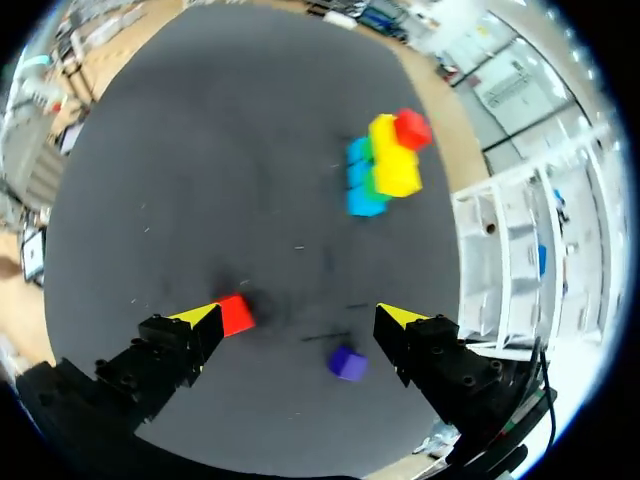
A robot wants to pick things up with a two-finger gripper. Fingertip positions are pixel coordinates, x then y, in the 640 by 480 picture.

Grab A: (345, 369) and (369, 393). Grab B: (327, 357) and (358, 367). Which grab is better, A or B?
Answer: B

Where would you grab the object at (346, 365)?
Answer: [[319, 386], [370, 344]]

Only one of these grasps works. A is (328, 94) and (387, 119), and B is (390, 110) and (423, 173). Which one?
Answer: B

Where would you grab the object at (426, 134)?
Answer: [[382, 112], [423, 182]]

